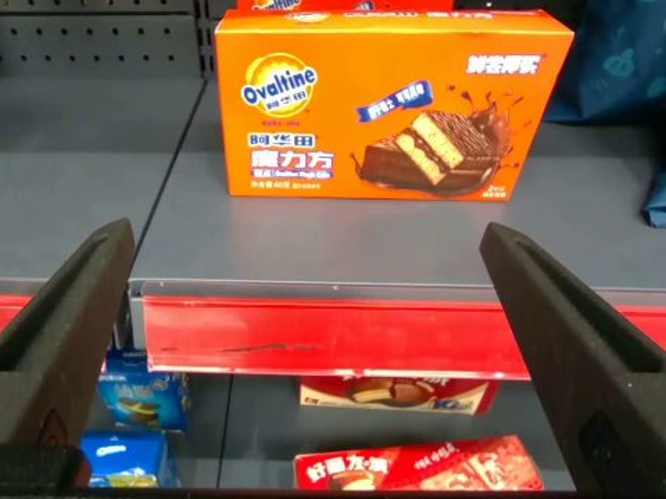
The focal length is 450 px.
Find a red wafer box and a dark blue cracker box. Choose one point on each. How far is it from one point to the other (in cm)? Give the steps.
Red wafer box: pixel (489, 463), depth: about 47.2 cm
Dark blue cracker box: pixel (146, 395), depth: about 56.7 cm
Difference in the image plane: about 38.9 cm
Depth difference = 56.7 - 47.2 = 9.5 cm
Distance = sqrt(difference in the image plane^2 + depth difference^2) = sqrt(38.9^2 + 9.5^2) = 40.0 cm
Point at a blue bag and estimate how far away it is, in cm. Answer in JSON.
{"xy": [623, 74], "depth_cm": 33.4}
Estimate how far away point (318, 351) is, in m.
0.238
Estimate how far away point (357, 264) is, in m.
0.244
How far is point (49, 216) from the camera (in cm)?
28.3
